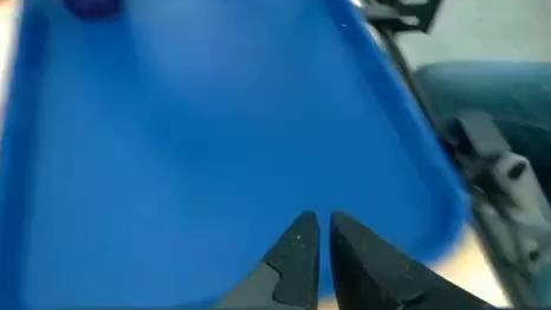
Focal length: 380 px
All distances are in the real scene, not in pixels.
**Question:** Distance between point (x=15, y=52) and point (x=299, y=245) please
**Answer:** 394 mm

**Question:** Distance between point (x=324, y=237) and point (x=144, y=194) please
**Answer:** 145 mm

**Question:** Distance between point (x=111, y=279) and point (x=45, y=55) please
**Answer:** 256 mm

